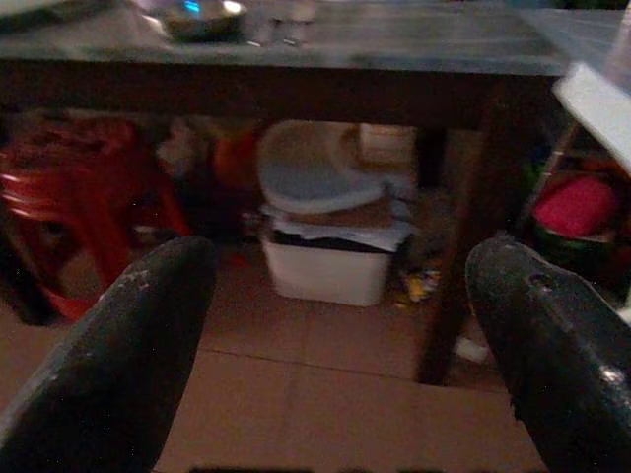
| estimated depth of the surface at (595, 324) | 6.4 centimetres. |
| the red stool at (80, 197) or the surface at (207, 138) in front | The red stool at (80, 197). |
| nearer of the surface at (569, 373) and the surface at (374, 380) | The surface at (569, 373). |
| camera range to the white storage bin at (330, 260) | 95.3 centimetres. |
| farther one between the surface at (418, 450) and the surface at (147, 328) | The surface at (418, 450). |
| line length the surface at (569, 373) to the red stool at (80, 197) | 93.0 centimetres. |
